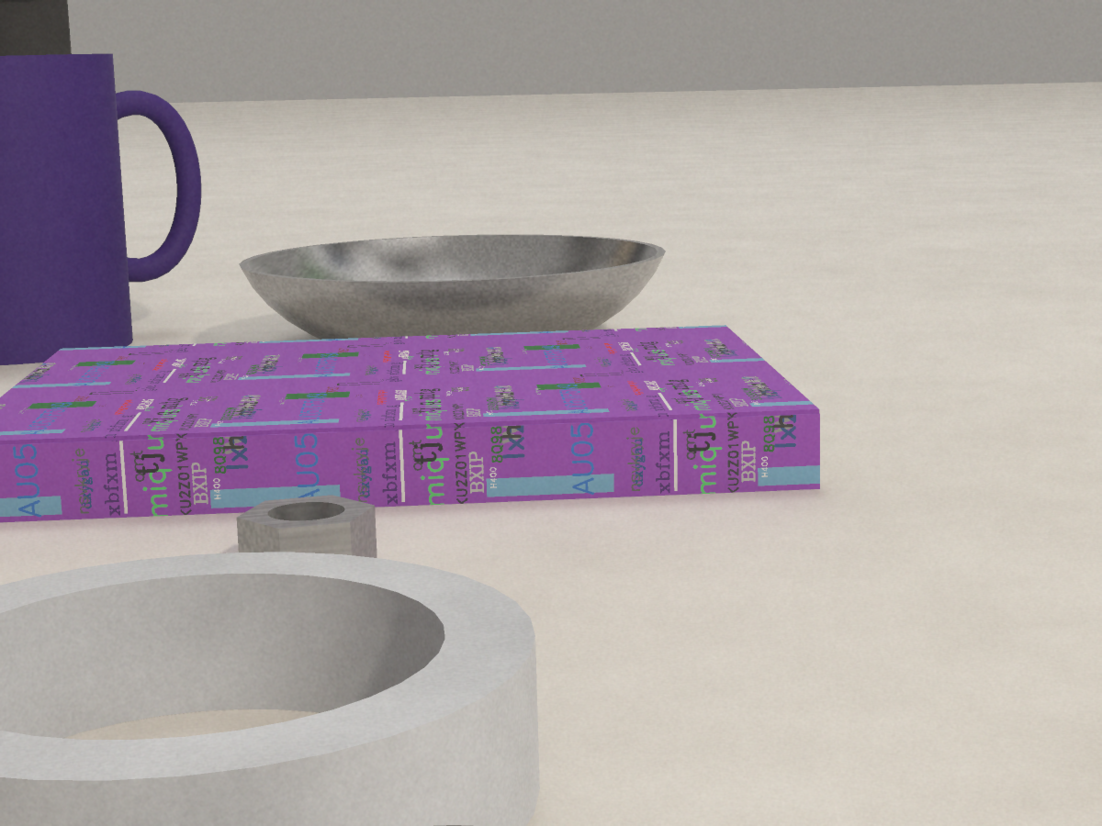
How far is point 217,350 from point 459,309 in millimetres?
88

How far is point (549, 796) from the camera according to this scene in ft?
0.90

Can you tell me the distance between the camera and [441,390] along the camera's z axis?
493mm

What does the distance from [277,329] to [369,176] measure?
3.173 ft

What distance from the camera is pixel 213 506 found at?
0.45 meters

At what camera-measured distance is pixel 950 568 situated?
0.39 meters

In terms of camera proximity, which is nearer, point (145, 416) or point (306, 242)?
point (145, 416)

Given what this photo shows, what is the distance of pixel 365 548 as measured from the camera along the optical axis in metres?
0.39

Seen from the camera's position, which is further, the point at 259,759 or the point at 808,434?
the point at 808,434

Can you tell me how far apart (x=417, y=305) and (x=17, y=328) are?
0.539 ft

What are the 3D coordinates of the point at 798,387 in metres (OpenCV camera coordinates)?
(0.080, -0.008, 0.594)

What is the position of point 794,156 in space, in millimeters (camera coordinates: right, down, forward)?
(245, -258, 1841)

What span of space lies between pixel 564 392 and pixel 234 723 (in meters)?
0.20

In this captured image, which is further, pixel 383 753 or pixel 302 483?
pixel 302 483

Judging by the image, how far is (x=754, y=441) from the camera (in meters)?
0.45

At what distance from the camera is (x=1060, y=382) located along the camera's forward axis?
1.940 feet

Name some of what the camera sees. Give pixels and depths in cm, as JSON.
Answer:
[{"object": "bowl", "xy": [453, 298], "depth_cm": 61.5}]

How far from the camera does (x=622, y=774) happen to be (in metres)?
0.28
